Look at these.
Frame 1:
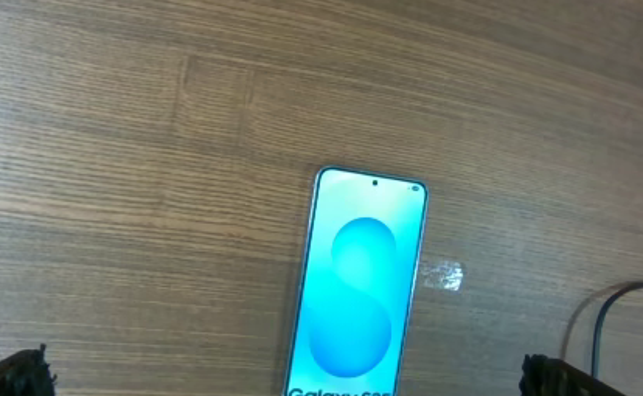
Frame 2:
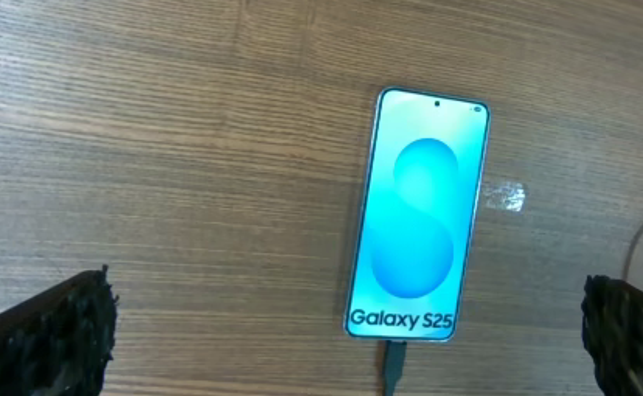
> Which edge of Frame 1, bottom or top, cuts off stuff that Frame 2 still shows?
Bottom.
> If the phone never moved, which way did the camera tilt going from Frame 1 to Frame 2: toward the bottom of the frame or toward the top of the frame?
Toward the bottom of the frame.
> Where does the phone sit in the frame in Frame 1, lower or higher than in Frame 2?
Lower.
